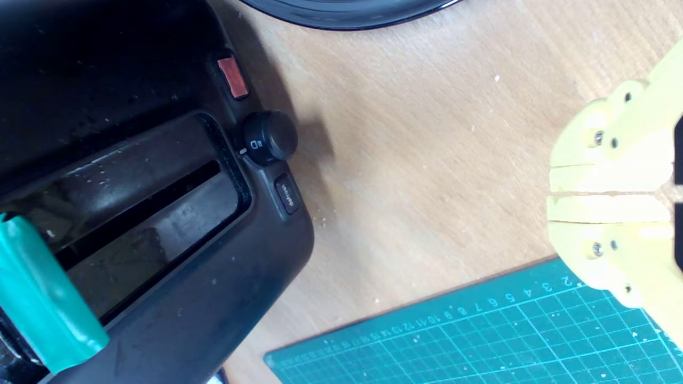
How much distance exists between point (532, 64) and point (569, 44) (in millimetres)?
21

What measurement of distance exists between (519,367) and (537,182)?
17.2 centimetres

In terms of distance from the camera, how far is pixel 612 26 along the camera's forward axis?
203 millimetres

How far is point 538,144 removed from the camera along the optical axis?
248 millimetres

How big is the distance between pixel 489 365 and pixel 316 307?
0.177m

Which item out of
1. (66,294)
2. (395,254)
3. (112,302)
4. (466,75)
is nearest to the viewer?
(66,294)

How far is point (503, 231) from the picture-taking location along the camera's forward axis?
0.938 ft

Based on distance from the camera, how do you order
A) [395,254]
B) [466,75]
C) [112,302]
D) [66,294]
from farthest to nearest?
[395,254] > [466,75] > [112,302] > [66,294]

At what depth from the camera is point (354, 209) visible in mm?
342

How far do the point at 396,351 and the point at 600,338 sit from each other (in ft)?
0.589

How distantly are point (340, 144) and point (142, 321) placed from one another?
0.189 metres

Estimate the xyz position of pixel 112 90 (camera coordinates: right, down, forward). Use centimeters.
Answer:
(-10.7, -5.3, 19.6)

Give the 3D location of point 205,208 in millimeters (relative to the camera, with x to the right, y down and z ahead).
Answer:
(-75, 6, 236)

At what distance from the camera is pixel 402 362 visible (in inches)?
15.90

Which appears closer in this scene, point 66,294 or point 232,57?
point 66,294

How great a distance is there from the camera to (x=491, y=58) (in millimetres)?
238

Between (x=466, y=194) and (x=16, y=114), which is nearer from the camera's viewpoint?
(x=16, y=114)

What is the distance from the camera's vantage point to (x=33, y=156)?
16.4cm

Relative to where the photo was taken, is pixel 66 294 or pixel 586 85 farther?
pixel 586 85

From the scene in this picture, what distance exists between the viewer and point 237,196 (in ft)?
0.851

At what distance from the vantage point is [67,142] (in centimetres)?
17.6

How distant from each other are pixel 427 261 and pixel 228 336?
0.564ft

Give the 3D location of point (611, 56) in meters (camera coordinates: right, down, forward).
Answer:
(0.149, -0.076, 0.209)
